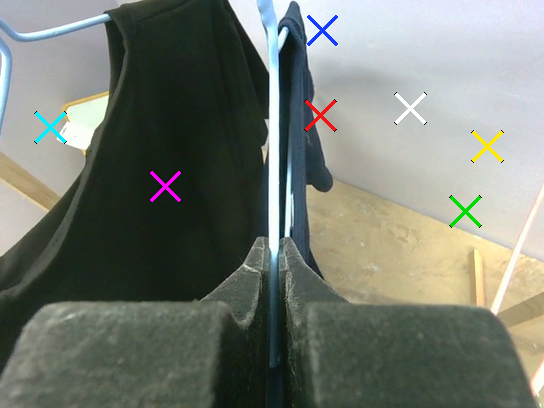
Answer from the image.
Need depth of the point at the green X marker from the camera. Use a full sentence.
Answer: Seen from the camera, the point at the green X marker lies at a depth of 57.6 centimeters.
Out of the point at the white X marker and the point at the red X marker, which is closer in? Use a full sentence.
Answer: In the comparison between the point at the white X marker and the point at the red X marker, the closer to the camera is the point at the white X marker.
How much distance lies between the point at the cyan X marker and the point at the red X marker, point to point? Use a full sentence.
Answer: The point at the cyan X marker and the point at the red X marker are 49.1 centimeters apart.
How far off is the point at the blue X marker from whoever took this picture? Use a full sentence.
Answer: The depth at the point at the blue X marker is 45.4 centimeters.
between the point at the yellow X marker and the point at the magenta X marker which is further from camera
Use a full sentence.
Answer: Of the pair the point at the yellow X marker and the point at the magenta X marker, the one farther out is the point at the yellow X marker.
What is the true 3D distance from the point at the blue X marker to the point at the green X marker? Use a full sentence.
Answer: The Euclidean distance from the point at the blue X marker to the point at the green X marker measures 38.4 centimeters.
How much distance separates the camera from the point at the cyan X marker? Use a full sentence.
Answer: The photo places the point at the cyan X marker at a depth of 60.3 centimeters.
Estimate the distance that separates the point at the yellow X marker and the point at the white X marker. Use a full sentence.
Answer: The distance from the point at the yellow X marker to the point at the white X marker is 11.6 centimeters.
